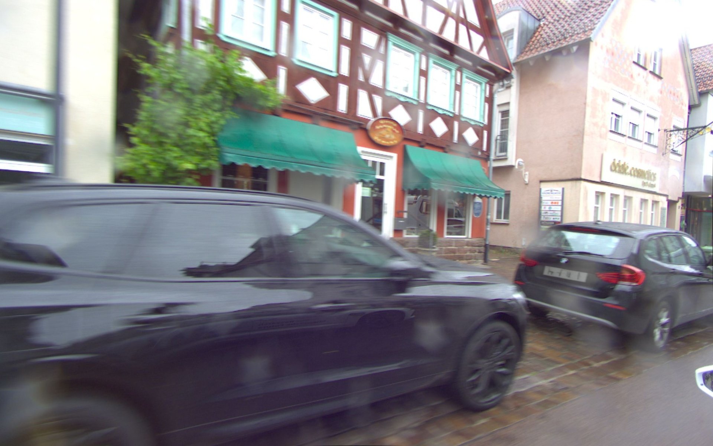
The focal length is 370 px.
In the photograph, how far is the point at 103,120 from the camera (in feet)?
20.6

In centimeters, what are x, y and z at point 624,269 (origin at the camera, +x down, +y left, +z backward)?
(51, -321, -444)

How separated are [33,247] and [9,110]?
18.5 feet

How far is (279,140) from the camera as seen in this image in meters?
7.08

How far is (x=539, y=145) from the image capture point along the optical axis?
45.8 feet

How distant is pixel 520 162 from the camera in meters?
14.4

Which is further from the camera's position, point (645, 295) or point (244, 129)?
point (244, 129)

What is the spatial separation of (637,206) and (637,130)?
3144 millimetres

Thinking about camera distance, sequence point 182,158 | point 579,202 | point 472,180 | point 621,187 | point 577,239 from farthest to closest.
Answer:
1. point 621,187
2. point 579,202
3. point 472,180
4. point 182,158
5. point 577,239

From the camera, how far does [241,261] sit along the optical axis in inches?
83.0

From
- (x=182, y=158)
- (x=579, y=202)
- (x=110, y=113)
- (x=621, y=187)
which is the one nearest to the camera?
(x=182, y=158)

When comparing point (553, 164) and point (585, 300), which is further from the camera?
point (553, 164)

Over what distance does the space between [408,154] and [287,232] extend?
24.6 ft

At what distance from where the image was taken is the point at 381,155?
934 centimetres

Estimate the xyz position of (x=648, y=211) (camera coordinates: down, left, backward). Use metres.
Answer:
(-0.61, -13.14, -16.60)

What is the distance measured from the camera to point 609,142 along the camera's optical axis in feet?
45.9

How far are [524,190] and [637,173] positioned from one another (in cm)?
518

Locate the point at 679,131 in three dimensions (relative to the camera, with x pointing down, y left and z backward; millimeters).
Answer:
(-4351, -15425, -17630)

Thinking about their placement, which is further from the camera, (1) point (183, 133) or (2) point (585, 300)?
(1) point (183, 133)

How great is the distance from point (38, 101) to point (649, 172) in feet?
66.5

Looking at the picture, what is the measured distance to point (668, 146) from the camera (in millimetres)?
16929

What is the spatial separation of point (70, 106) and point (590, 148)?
15.0m

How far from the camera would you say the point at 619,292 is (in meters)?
4.37
